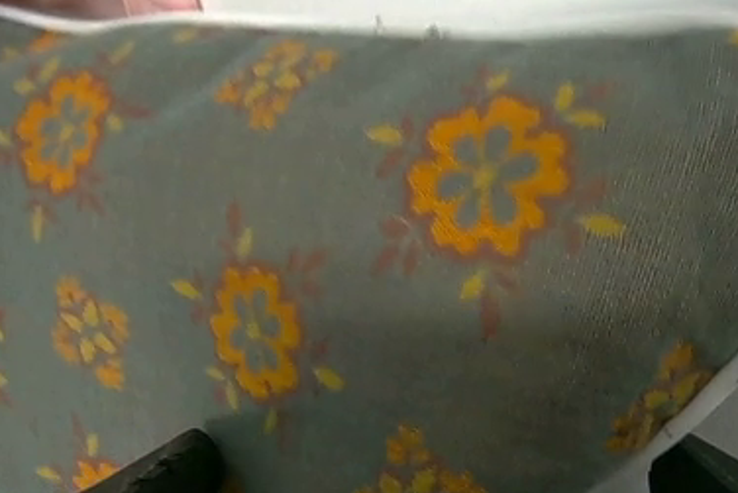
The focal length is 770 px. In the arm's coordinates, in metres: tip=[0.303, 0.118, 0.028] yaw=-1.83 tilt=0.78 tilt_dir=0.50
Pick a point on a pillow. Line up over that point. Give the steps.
Pillow: at (440, 277)
Going straight down, the gripper lands at: (432, 448)
Gap right in the image ≈ 0.018 m
Gap up in the image ≈ 0.041 m
Image right, in the arm's axes = (cos(yaw), sin(yaw)) = (cos(-1.83), sin(-1.83)) = (-0.256, -0.967)
Image up, in the arm's axes = (-sin(yaw), cos(yaw)) = (0.967, -0.256)
Move = gap right × image right + gap up × image up = 0.018 × (-0.256, -0.967) + 0.041 × (0.967, -0.256) = (0.035, -0.028) m
Target = tip + move = (0.303, 0.118) + (0.035, -0.028) = (0.338, 0.090) m
Length of the move = √(0.035² + (-0.028)²) = 0.045 m
Lined up already (within 0.02 m)? 0.045 ≥ 0.02, so no
